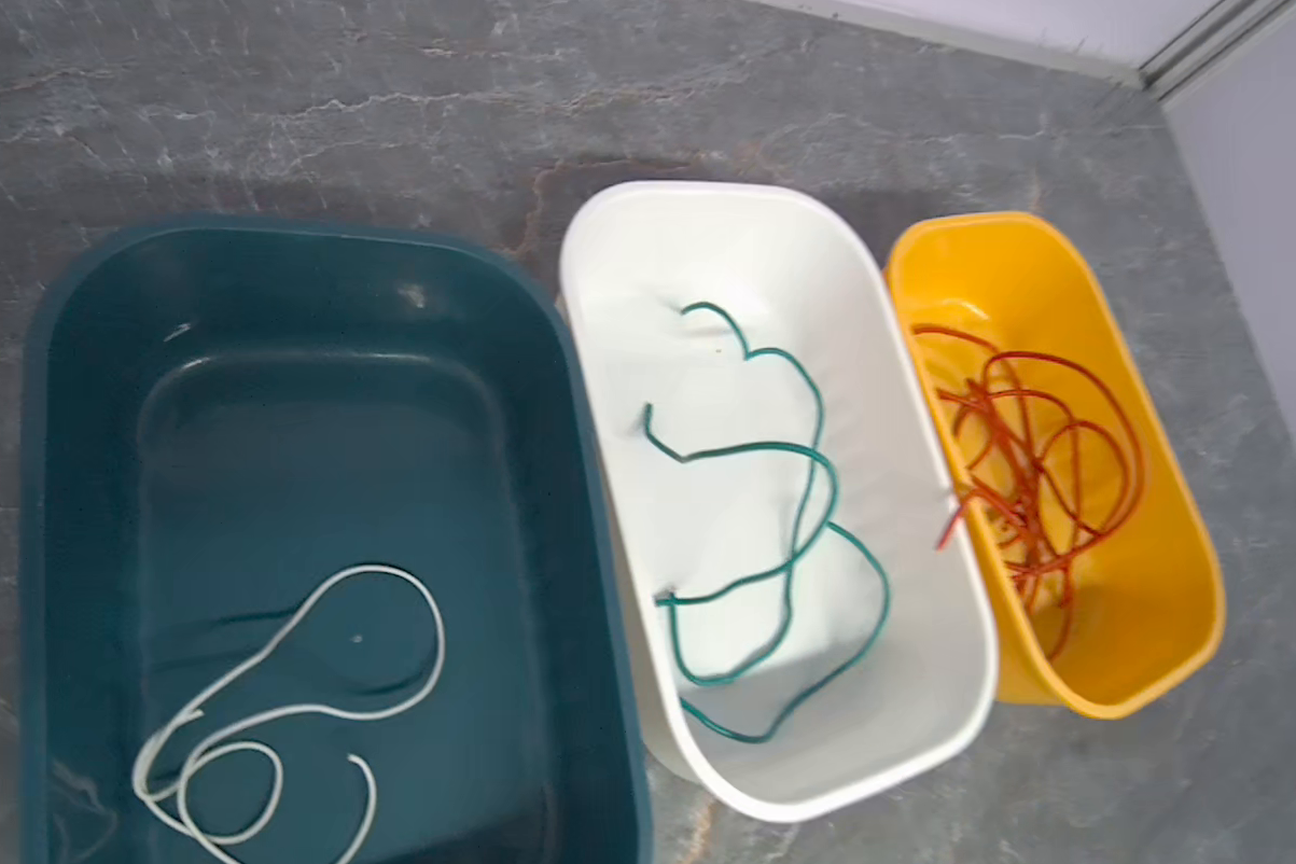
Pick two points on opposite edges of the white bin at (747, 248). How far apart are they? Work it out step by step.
Physical size ~ 24.7 cm
Edge pixels: (726, 185), (842, 805)
Size in pixels = sqrt((842 - 726)**2 + (805 - 185)**2) = 631 px
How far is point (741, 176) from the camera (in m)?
0.419
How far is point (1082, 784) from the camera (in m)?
0.405
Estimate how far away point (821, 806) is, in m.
0.263
